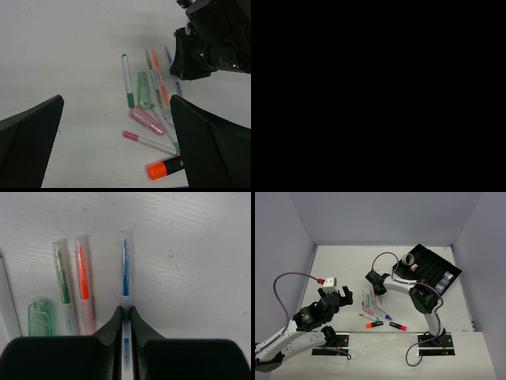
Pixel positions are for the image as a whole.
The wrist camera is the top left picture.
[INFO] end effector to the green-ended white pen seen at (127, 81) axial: 181 millimeters
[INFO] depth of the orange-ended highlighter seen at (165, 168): 350 millimeters
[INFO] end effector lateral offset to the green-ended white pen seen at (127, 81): Right 16 millimeters
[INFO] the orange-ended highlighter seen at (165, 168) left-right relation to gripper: Right
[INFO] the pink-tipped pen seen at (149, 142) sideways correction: Right 60 millimeters
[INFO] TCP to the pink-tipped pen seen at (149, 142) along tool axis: 67 millimeters
